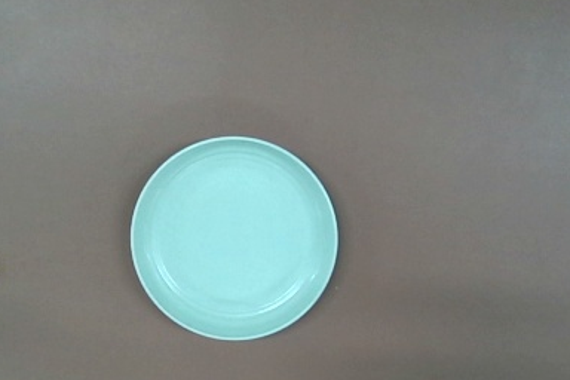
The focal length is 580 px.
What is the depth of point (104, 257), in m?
0.584
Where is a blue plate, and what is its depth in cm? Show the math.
Pixel: (233, 229)
Opposite edges: (131, 238), (337, 238)
Apparent span = 337 − 131 = 206 px
Physical span ≈ 20.0 cm
Depth = focal length × physical span ÷ apparent span = 580 × 20.0 ÷ 206 = 56.3 cm
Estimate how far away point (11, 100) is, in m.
0.553
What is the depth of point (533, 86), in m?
0.545
